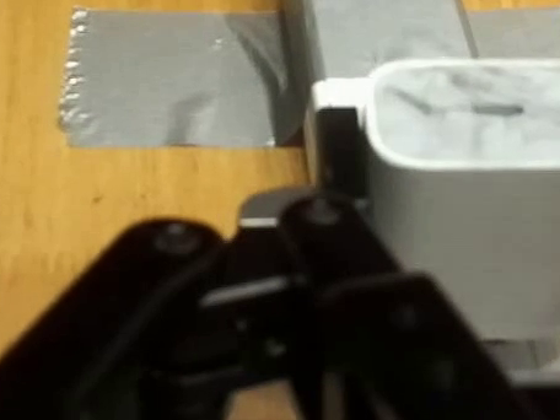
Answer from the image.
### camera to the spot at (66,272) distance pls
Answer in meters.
Maybe 0.216 meters.

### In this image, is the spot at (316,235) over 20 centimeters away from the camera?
Nope.

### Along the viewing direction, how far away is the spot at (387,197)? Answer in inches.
Approximately 5.6 inches.

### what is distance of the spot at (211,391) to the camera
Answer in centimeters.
The camera is 12.0 centimeters from the spot at (211,391).

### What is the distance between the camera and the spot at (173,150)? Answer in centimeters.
Estimated at 23.5 centimeters.

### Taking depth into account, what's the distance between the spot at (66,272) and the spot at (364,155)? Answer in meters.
Looks like 0.096 meters.

